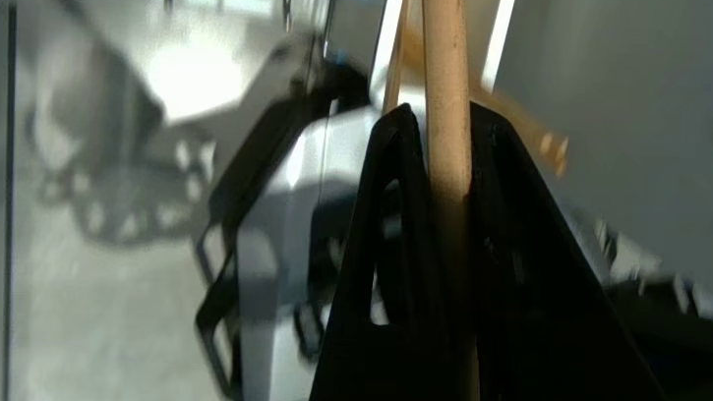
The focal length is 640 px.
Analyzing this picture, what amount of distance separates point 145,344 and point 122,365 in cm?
4.9

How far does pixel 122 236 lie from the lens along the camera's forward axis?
97.4 cm

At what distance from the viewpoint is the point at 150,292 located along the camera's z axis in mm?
1013

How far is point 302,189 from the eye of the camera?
2.435 ft

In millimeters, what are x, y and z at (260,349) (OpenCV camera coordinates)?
(-117, 180, 802)

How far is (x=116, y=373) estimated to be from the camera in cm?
104.9

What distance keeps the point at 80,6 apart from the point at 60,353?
20.52 inches

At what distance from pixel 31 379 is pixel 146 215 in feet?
1.033

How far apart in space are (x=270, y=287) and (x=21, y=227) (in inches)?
16.18

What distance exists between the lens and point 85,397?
3.452ft

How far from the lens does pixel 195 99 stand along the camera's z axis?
36.57 inches

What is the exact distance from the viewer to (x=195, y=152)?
37.49 inches

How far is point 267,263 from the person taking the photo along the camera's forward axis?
76.8 cm

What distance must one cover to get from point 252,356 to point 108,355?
347mm

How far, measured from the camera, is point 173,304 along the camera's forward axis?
1026 mm

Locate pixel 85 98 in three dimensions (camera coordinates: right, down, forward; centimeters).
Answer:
(-37.4, -14.2, 89.8)

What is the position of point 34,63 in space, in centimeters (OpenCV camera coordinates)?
(-42.8, -18.4, 86.7)
